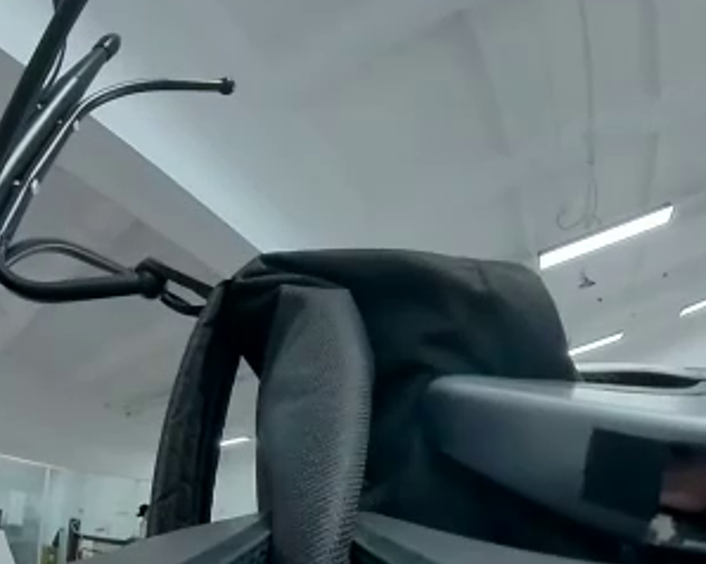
the spot at pixel (x=437, y=43) z-depth = 2.08 metres
measured distance the spot at pixel (x=15, y=254) to the spot at pixel (x=41, y=107) = 0.13 metres
camera-to-spot at pixel (x=98, y=216) distance = 2.42 metres
the spot at pixel (x=41, y=107) depth = 0.22 metres
distant one of the spot at pixel (x=15, y=254), the spot at pixel (x=505, y=43) = the spot at pixel (x=505, y=43)
camera-to-spot at pixel (x=548, y=193) distance = 3.08 metres
